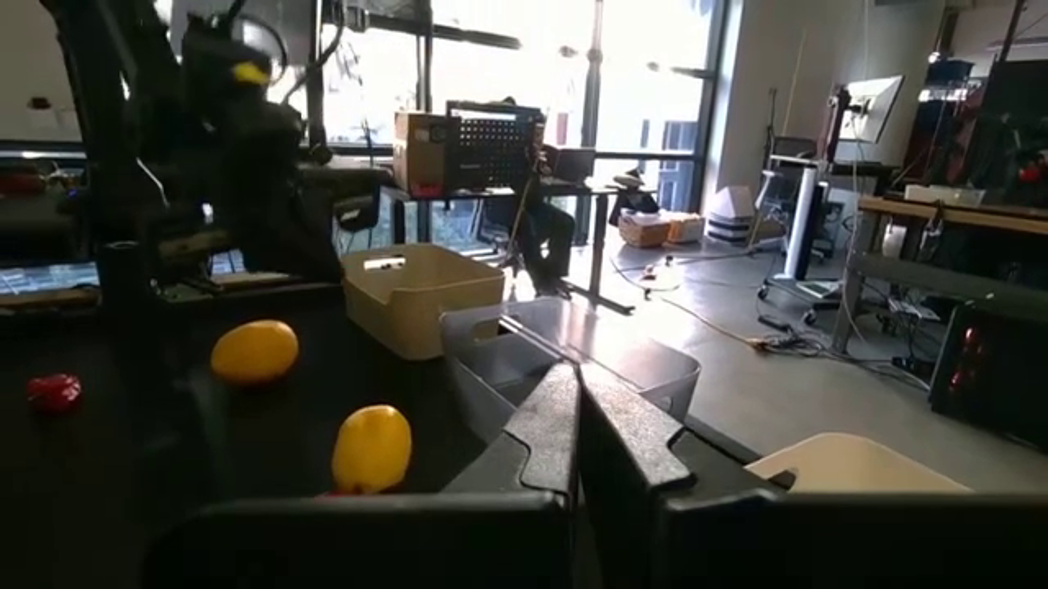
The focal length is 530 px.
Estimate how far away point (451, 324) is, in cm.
47.5
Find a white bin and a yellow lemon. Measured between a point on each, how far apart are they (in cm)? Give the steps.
White bin: pixel (496, 360), depth ~ 51.2 cm
Yellow lemon: pixel (372, 444), depth ~ 35.1 cm
Offset in the image plane ~ 8.0 cm
Depth offset = 51.2 - 35.1 = 16.1 cm
Straight-line distance = sqrt(offset in the image plane**2 + depth offset**2) = sqrt(8.0**2 + 16.1**2) = 18.0 cm
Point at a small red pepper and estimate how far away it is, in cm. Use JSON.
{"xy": [53, 390], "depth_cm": 43.2}
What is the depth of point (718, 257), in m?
4.652
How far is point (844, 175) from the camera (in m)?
3.566
